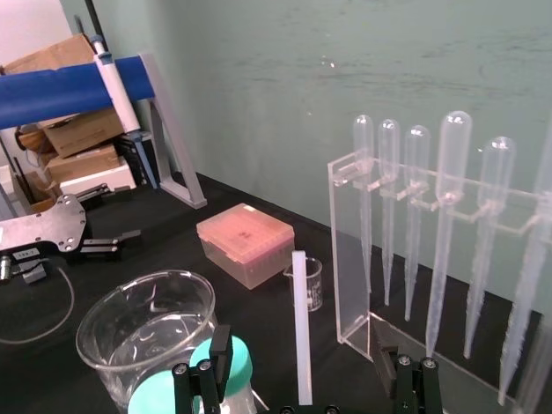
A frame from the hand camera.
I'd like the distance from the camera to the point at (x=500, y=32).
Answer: Approx. 0.487 m.
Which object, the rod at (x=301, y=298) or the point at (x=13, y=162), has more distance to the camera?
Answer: The point at (x=13, y=162).
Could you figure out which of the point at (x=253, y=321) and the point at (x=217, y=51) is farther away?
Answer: The point at (x=217, y=51).
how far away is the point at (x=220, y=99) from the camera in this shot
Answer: Approx. 1.140 m.
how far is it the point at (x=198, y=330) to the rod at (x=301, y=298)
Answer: Approx. 0.083 m.
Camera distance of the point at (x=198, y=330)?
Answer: Approx. 0.222 m.
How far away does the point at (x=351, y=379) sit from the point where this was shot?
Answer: Approx. 0.302 m.
